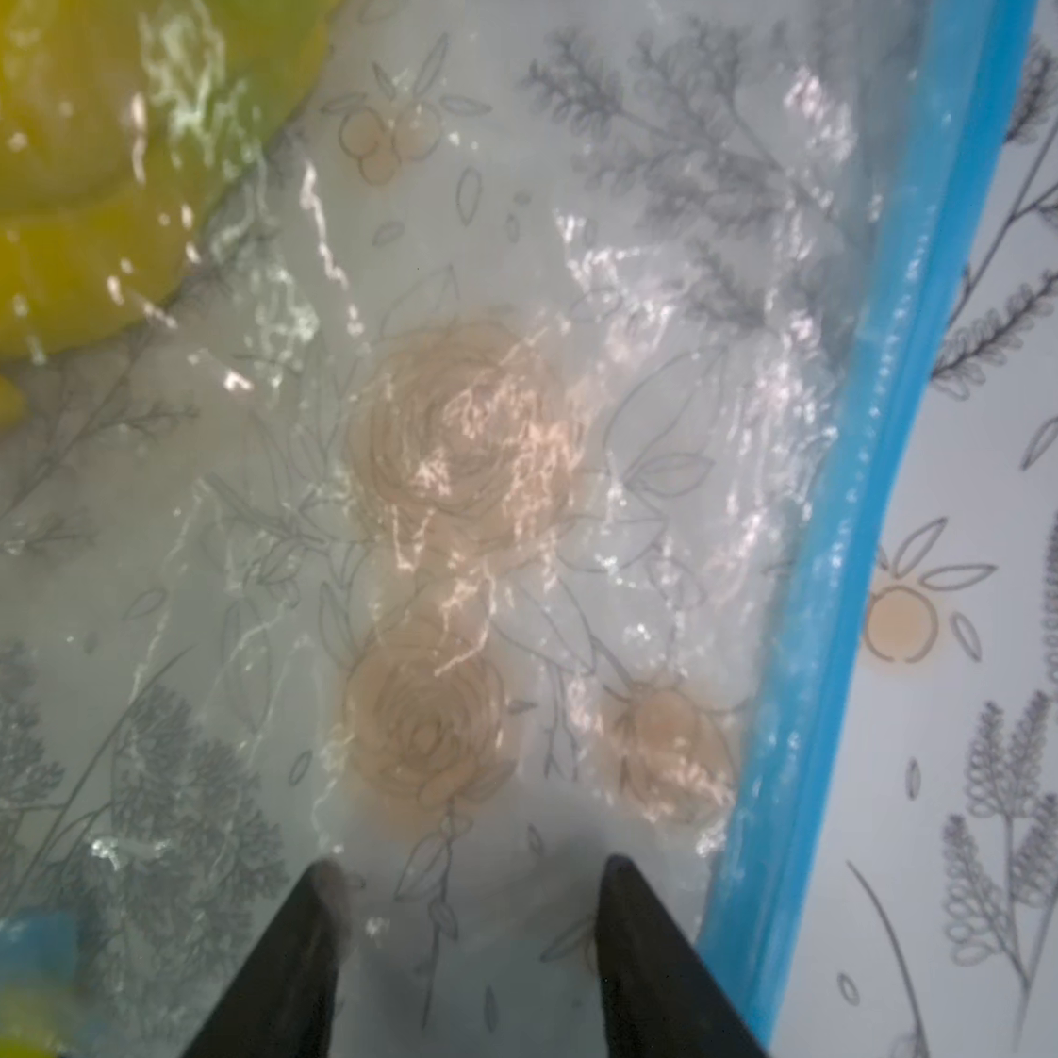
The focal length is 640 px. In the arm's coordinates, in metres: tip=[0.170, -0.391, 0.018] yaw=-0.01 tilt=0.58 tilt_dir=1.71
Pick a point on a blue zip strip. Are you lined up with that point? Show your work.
Blue zip strip: at (974, 43)
Going straight down, the gripper lands at: (463, 873)
Offset right in the image ≈ 0.080 m
Offset up in the image ≈ 0.121 m
Image right, in the arm's axes = (cos(yaw), sin(yaw)) = (cos(-0.01), sin(-0.01)) = (1.000, -0.010)
Image up, in the arm's axes = (-sin(yaw), cos(yaw)) = (0.010, 1.000)
Move = offset right × image right + offset up × image up = 0.080 × (1.000, -0.010) + 0.121 × (0.010, 1.000) = (0.081, 0.120) m
Target = tip + move = (0.170, -0.391) + (0.081, 0.120) = (0.251, -0.271) m
Distance to move = √(0.081² + 0.120²) = 0.145 m
Lined up (within 0.02 m)? 0.145 ≥ 0.02, so no
